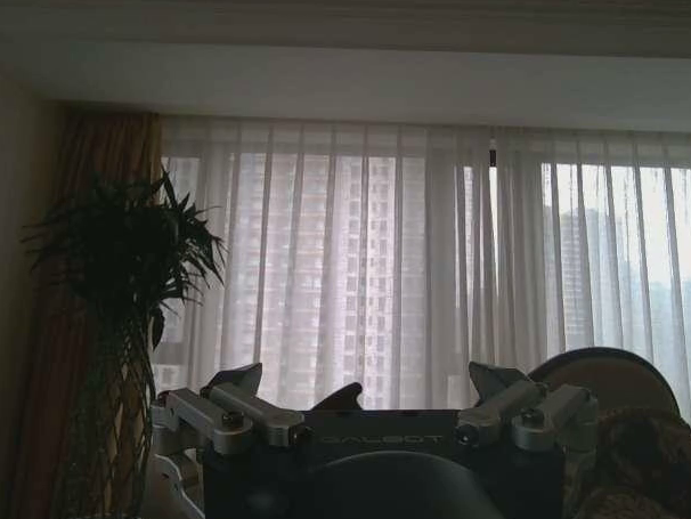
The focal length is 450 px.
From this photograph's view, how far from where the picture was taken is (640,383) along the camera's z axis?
1837 millimetres

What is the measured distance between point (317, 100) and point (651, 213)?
80.64 inches

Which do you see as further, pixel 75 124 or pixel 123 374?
pixel 75 124

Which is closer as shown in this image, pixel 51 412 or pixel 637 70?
pixel 637 70

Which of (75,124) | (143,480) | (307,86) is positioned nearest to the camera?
(143,480)

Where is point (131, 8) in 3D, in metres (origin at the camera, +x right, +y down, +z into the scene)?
(-0.869, -1.020, 1.831)

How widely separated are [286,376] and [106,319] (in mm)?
1009

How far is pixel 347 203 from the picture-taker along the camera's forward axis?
2618mm

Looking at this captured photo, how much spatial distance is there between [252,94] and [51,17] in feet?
2.833

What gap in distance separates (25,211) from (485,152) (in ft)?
8.265

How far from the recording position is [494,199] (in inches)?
104.76

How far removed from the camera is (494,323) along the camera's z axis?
251.8 cm

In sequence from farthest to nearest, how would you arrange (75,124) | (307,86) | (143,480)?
1. (75,124)
2. (307,86)
3. (143,480)

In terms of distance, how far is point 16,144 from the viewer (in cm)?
217.4

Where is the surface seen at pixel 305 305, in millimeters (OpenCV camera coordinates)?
(-225, 254, 2509)

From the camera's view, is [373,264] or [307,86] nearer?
[307,86]

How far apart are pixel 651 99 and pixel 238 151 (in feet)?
7.113

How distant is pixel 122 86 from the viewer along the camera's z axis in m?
2.218

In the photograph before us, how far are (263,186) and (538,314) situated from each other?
1736mm

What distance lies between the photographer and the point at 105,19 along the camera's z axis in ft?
6.005

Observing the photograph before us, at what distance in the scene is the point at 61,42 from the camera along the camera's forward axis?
186.0cm

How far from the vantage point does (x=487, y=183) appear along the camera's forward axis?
2.664 meters

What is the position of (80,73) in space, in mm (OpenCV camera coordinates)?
(-1237, -868, 2097)
